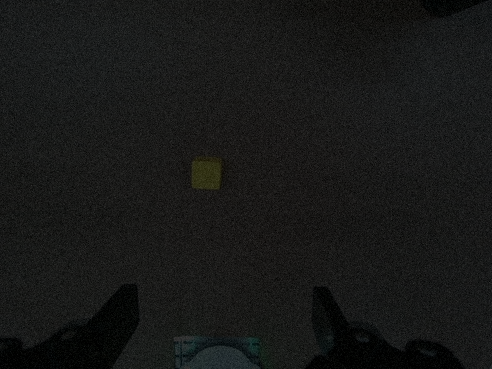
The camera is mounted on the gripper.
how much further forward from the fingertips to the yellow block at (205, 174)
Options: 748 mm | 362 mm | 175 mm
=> 362 mm
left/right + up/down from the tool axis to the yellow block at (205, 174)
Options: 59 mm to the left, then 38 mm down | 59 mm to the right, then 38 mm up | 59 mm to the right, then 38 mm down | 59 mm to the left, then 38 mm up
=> 59 mm to the left, then 38 mm up
